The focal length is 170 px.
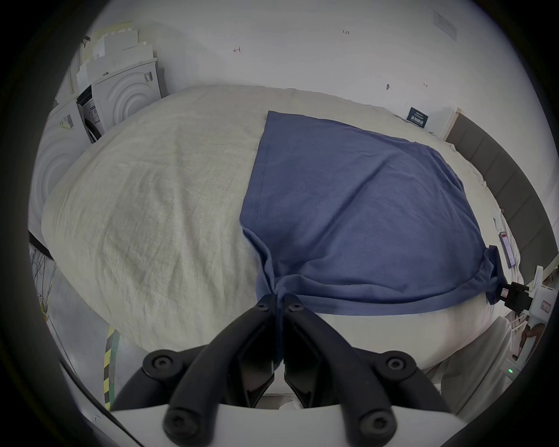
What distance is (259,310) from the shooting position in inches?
3.29

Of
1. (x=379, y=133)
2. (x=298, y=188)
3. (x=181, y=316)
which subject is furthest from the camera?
(x=379, y=133)

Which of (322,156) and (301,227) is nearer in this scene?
(301,227)

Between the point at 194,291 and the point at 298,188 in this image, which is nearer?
the point at 194,291

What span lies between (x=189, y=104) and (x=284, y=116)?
1.446 ft

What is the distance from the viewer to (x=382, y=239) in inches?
7.53

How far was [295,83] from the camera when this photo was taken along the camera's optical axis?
0.794 metres

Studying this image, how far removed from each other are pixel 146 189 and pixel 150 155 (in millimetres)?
125

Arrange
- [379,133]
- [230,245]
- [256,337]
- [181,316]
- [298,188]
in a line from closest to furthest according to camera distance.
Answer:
[256,337], [181,316], [230,245], [298,188], [379,133]

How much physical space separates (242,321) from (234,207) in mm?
156

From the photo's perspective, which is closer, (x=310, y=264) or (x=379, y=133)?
(x=310, y=264)

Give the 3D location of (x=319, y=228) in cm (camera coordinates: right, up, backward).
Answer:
(4.6, -0.5, -19.1)

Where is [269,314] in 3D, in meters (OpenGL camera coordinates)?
(-0.006, -0.049, -0.080)

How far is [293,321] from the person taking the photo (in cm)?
7.4

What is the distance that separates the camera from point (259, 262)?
164 millimetres

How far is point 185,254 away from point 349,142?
375 millimetres

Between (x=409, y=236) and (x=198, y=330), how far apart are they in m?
0.293

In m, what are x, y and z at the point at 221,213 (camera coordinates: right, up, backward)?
(-0.074, 0.014, -0.201)

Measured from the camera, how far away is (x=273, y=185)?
0.754 feet

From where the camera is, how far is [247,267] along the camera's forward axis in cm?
16.5

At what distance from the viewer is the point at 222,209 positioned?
20.4 cm

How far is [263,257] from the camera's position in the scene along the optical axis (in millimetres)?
164

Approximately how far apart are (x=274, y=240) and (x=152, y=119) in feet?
2.235
